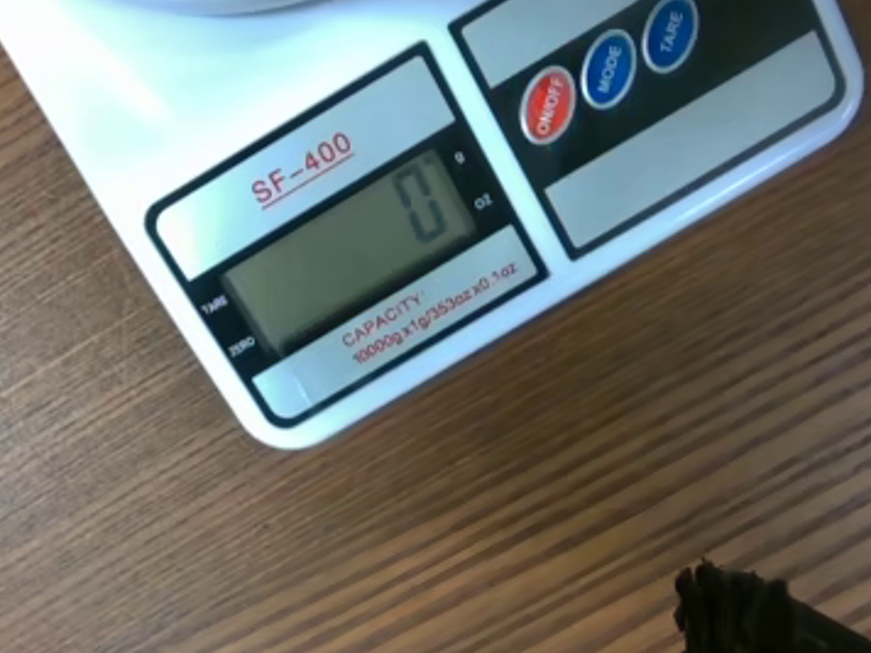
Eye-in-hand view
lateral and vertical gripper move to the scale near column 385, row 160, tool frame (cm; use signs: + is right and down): [1.1, -3.1]
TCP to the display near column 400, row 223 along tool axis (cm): 8.7
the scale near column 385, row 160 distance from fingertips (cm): 9.6
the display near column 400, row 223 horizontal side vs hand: right
